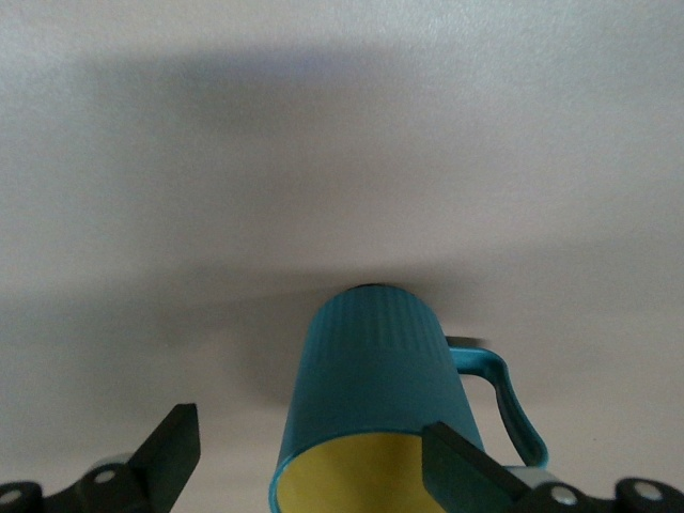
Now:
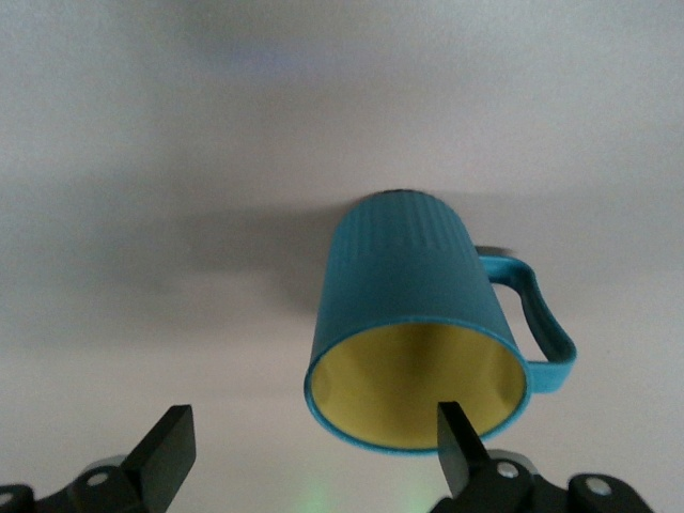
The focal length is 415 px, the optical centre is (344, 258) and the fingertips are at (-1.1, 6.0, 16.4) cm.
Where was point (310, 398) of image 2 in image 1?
[275, 508]
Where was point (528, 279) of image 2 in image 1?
[501, 372]
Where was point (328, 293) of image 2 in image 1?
[298, 395]
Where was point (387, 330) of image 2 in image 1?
[354, 440]
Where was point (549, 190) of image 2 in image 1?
[525, 272]
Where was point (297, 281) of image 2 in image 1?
[270, 373]
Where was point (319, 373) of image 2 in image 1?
[284, 482]
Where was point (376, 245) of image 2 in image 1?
[346, 345]
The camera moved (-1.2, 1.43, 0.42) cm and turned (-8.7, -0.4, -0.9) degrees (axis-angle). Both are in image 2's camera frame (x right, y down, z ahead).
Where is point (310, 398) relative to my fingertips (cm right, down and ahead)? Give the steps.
Same point in image 1: (275, 508)
Lens distortion: small
With the camera's turn undone = (275, 508) rotated by (8.7, 0.4, 0.9) degrees = (280, 428)
Parallax in x = 280 - 310 = -30 px
Pixels from centre = 280 - 344 = -64 px
Depth = (focal length * move right - pixels from centre * move ahead) / parallax = (415 * (-1.2) - (-64) * 0.42) / (-30) = (-498 - (-26.88)) / (-30) = -471.12 / (-30) = 15.7 cm
Right of the camera = (x - centre x) * depth / focal length = (310 - 344) * 15.7 / 415 = -1.3 cm
Down from the camera = (y - centre y) * depth / focal length = (398 - 258) * 15.7 / 415 = 5.3 cm
Offset = (right, down, depth) - fingertips = (-1.3, 5.3, 15.7) - (-1.1, 6.0, 16.4) = (-0.2, -0.7, -0.7) cm
Between the fingers? yes
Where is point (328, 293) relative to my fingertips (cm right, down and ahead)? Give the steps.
Same point in image 1: (298, 395)
Lens distortion: small
With the camera's turn undone = (298, 395) rotated by (8.7, 0.4, 0.9) degrees = (301, 327)
Parallax in y = 327 - 293 = 34 px
Pixels from centre = 327 - 258 = 69 px
Depth = (focal length * move down - pixels from centre * move ahead) / parallax = (415 * 1.43 - 69 * 0.42) / 34 = (593.45 - 28.98) / 34 = 564.47 / 34 = 16.6 cm
Right of the camera = (x - centre x) * depth / focal length = (328 - 344) * 16.6 / 415 = -0.6 cm
Down from the camera = (y - centre y) * depth / focal length = (293 - 258) * 16.6 / 415 = 1.4 cm
Offset = (right, down, depth) - fingertips = (-0.6, 1.4, 16.6) - (-1.1, 6.0, 16.4) = (0.5, -4.6, 0.2) cm
Between the fingers? no
